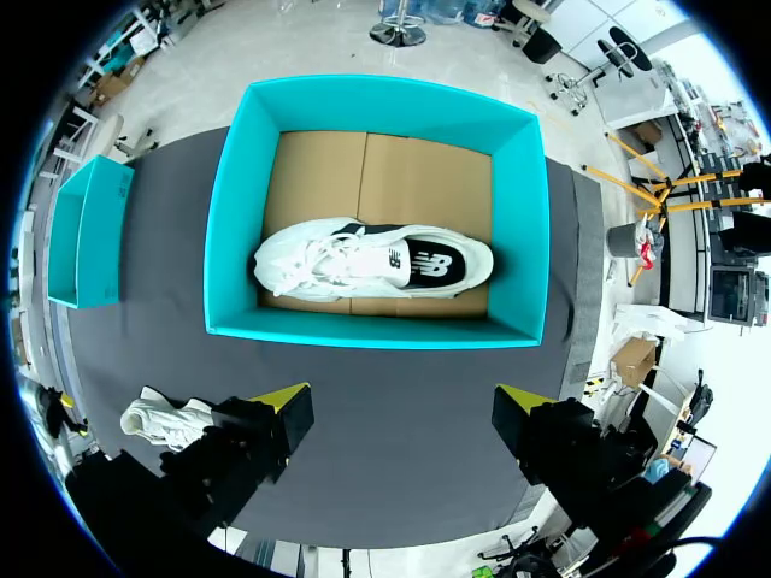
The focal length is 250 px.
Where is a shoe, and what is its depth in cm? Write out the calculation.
Location: (325, 259)
Opposite edges: (373, 225), (373, 296)
Span in the image = 296 - 225 = 71 px
True span ~ 7.9 cm
Distance = focal length * true span / span in the image = 250 * 7.9 / 71 = 27.8 cm
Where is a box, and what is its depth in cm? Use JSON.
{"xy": [383, 105], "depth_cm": 25.8}
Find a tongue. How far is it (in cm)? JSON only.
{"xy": [370, 261], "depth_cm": 26.5}
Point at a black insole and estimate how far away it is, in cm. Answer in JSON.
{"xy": [437, 265], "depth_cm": 31.8}
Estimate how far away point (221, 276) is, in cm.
22.1
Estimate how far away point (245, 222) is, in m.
0.267
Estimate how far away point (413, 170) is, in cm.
35.0
